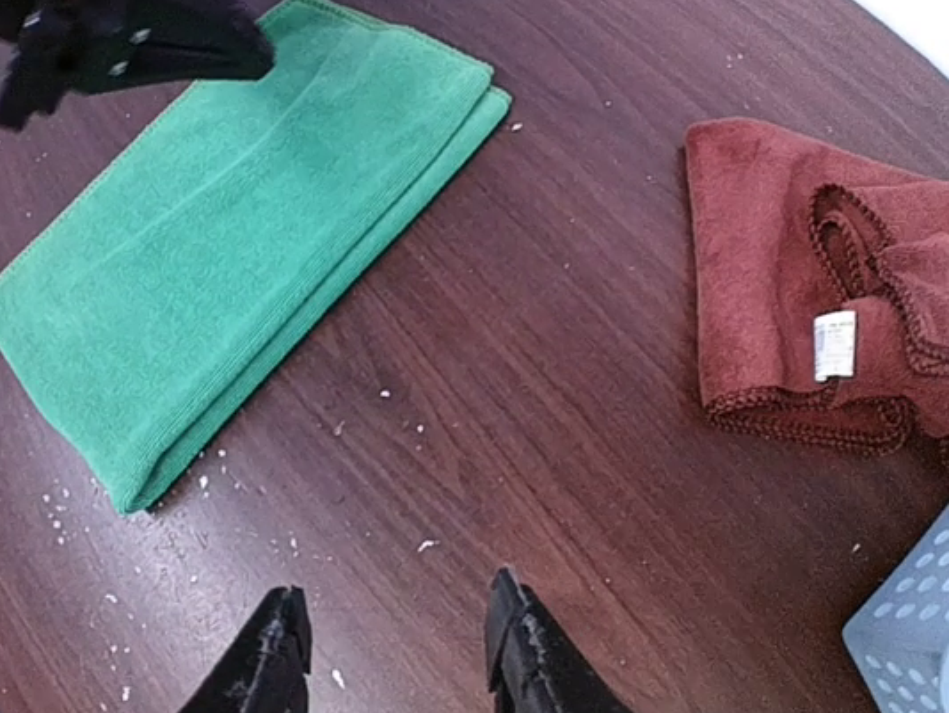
### Is a left pan the correct fix for the rust-red towel located at (809, 228) being off-centre?
No.

### Is the claim 'the rust-red towel located at (809, 228) is not on the right side of the photo' correct?
No.

